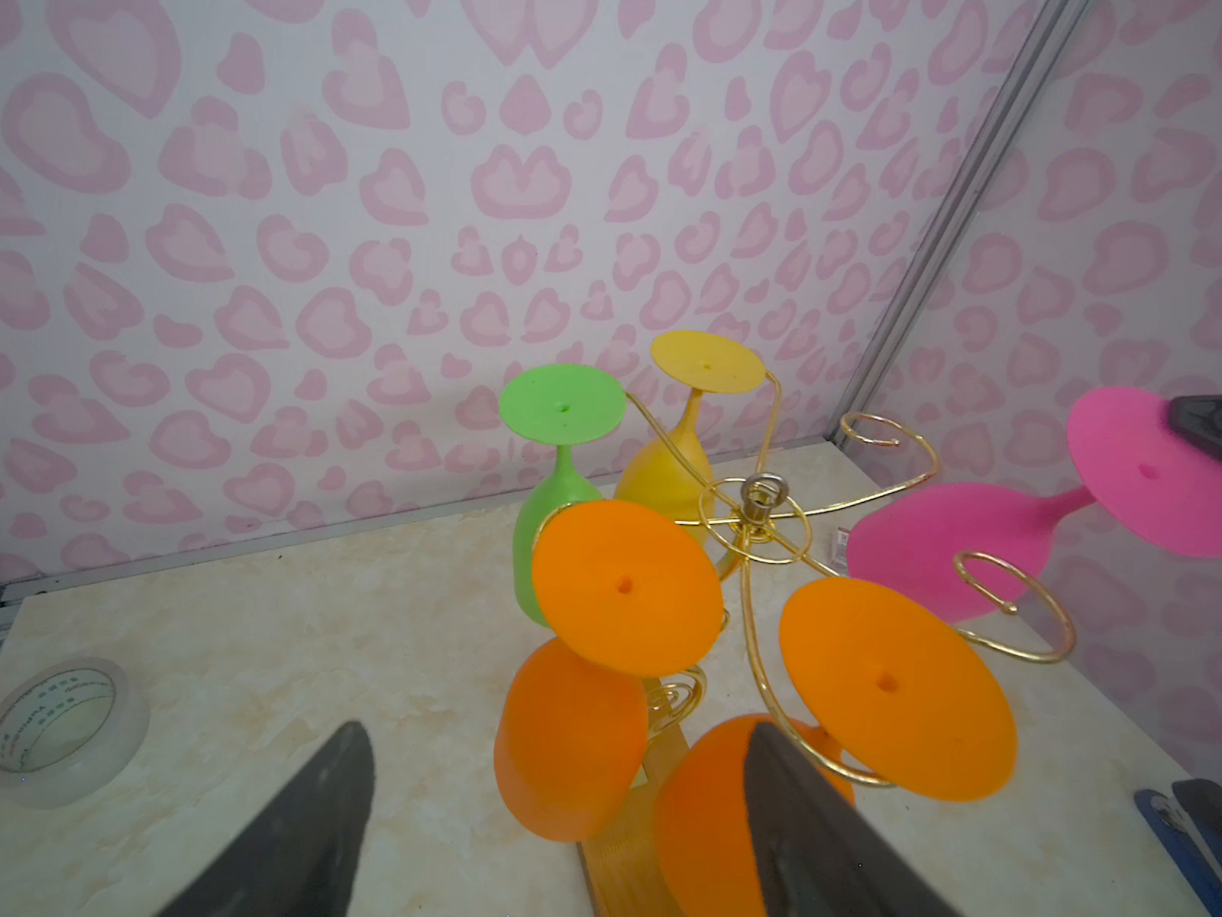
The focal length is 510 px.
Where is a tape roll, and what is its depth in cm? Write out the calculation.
Position in the image: (60, 737)
Edge pixels: (21, 686), (102, 785)
Size in pixels = √((102 − 21)² + (785 − 686)²) = 128 px
True size ≈ 10.6 cm
Distance from the camera = focal length × true size / size in pixels = 510 × 10.6 / 128 = 42.2 cm
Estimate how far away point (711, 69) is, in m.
0.51
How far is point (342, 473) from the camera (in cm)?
63.4
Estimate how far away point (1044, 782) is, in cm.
50.3
